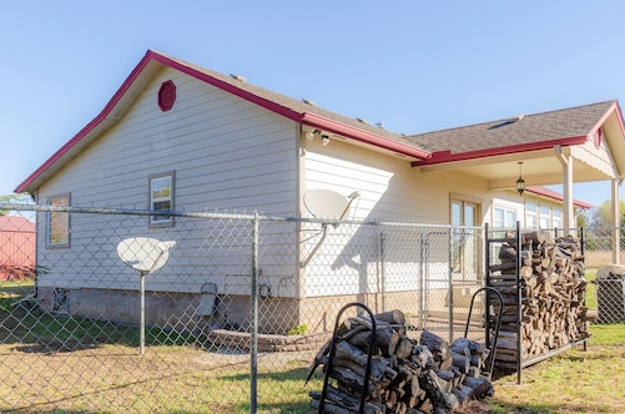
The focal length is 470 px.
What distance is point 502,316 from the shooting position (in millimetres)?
5734

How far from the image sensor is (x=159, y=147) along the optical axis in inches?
406

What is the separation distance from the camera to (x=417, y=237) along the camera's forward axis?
34.6 ft

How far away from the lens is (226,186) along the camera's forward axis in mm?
8993

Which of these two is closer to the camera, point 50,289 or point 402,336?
point 402,336

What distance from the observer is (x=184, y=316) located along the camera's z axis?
9336mm

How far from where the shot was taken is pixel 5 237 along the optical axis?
22.4 meters

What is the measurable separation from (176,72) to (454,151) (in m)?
6.20

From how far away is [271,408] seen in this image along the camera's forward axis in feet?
14.6

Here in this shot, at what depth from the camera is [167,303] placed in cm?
970

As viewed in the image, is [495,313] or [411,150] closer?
[495,313]

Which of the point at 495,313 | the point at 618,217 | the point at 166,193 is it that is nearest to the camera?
the point at 495,313

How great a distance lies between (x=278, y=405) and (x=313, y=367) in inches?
38.3

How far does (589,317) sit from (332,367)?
5.45m

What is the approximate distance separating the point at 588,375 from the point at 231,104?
23.4 ft

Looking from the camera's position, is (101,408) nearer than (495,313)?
Yes

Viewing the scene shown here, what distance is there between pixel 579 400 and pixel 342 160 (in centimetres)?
539

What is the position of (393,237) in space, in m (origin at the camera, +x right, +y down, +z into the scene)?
(1.70, 0.64, 9.88)

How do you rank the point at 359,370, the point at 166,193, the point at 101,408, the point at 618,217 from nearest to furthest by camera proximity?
the point at 359,370, the point at 101,408, the point at 166,193, the point at 618,217

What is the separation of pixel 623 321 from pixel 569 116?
470 centimetres

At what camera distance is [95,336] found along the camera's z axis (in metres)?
9.15

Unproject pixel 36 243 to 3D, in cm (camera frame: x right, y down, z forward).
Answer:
(-701, 94, 1196)

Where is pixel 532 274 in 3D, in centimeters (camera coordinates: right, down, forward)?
(276, 86, 593)
